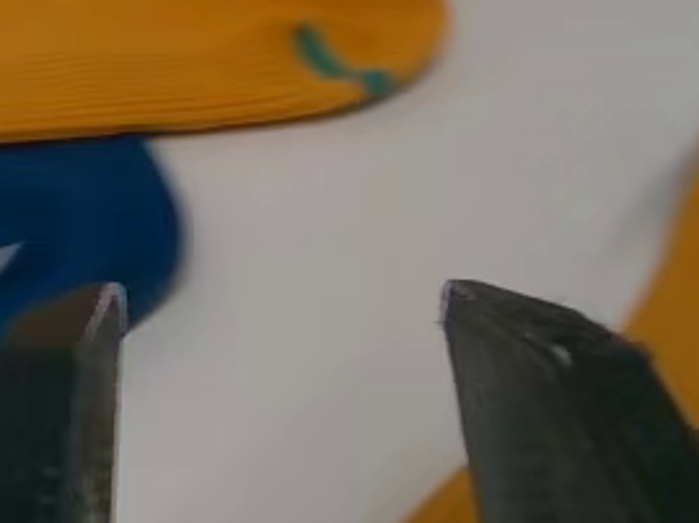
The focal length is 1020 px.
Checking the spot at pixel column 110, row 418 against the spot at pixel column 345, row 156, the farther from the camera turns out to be the spot at pixel column 345, row 156.
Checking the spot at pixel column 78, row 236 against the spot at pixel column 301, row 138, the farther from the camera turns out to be the spot at pixel column 301, row 138.
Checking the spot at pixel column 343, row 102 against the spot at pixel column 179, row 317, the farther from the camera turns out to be the spot at pixel column 343, row 102.
